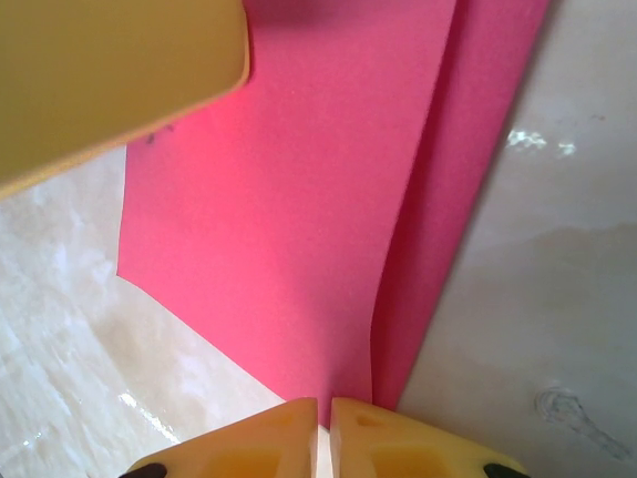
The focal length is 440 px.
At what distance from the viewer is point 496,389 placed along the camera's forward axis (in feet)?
0.23

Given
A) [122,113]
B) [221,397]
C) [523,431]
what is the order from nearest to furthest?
[122,113]
[523,431]
[221,397]

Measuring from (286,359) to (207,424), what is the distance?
43 millimetres

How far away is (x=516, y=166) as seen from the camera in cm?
6.2

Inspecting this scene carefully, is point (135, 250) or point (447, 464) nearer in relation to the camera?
point (447, 464)

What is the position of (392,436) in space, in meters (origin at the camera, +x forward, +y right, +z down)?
(0.071, 0.012, 0.033)

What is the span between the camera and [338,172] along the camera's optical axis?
0.260ft

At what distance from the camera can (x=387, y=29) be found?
0.07 metres

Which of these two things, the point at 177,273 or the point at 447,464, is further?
the point at 177,273

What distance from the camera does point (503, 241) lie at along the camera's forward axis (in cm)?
6.5

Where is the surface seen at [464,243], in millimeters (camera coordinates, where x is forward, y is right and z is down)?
(68, 23, 1)

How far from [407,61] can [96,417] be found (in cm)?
16.9

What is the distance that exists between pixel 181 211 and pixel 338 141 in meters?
0.05

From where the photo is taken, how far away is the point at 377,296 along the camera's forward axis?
0.08 m

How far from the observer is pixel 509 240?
0.06m

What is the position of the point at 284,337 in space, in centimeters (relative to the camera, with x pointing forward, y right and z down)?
(9.6, -0.8, 2.2)

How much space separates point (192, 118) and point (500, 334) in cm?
7.8

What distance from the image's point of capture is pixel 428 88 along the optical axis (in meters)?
0.07

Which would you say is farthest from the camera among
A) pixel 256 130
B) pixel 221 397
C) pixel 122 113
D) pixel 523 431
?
pixel 221 397

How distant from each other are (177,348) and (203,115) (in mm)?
65

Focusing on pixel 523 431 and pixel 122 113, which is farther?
pixel 523 431

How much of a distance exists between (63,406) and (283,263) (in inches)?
5.96

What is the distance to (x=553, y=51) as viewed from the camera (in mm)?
57
